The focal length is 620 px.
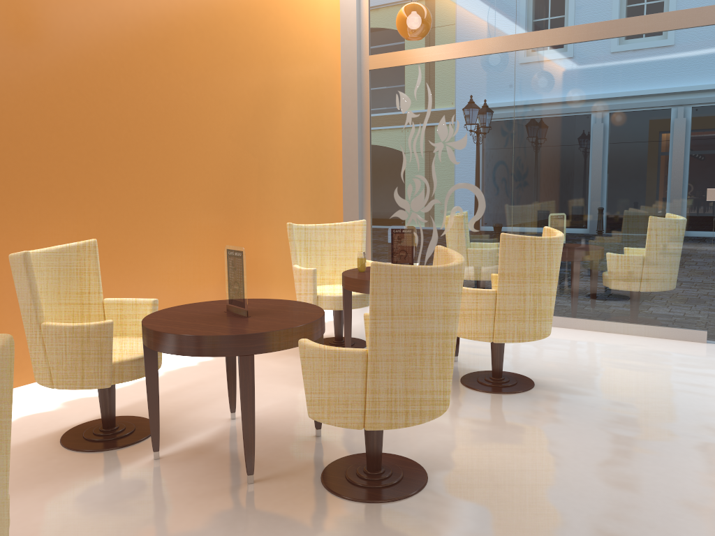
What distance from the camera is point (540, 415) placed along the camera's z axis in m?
3.49

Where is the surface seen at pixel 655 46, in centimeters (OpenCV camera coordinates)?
(240, -179, 499)

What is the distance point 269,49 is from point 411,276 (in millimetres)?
3953

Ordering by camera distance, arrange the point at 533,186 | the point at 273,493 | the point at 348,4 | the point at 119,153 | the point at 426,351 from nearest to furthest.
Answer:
the point at 426,351
the point at 273,493
the point at 119,153
the point at 533,186
the point at 348,4

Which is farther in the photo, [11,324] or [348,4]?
[348,4]

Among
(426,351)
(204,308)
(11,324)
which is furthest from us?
(11,324)

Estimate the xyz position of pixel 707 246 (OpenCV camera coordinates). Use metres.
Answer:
(2.80, -0.17, 4.95)

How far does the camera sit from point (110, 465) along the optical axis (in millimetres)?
2926

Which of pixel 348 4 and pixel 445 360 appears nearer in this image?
pixel 445 360

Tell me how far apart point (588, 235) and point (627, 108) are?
1.10m

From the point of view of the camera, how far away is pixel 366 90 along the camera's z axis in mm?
6454

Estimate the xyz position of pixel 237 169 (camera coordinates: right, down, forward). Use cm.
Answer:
(-102, -84, 529)

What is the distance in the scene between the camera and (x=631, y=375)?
421 centimetres

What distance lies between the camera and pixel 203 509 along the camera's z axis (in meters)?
2.51

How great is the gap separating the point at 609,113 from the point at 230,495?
4.37m

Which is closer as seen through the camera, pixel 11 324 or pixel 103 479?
pixel 103 479

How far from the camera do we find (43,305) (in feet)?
10.7

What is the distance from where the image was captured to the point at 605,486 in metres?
2.66

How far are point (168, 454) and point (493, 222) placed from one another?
385cm

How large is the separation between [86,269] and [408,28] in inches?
123

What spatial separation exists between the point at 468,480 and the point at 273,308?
49.7 inches

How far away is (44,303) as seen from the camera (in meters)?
3.26

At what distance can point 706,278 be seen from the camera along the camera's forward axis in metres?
4.98
